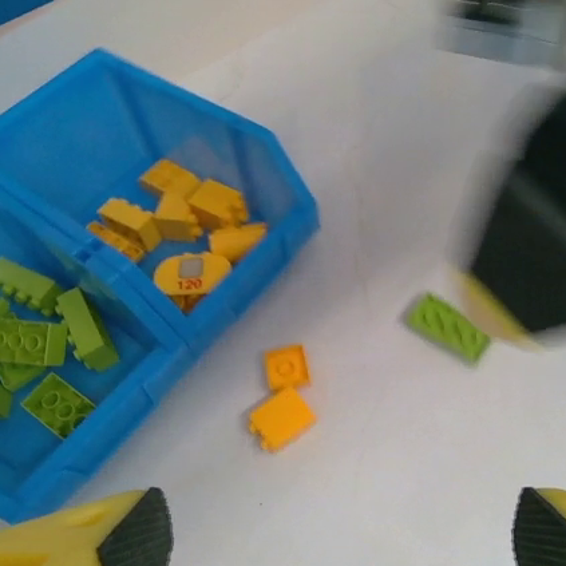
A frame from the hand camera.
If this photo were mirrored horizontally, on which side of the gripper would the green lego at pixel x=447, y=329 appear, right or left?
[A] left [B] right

[A]

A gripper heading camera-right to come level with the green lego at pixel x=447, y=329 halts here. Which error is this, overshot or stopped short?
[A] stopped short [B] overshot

[A]

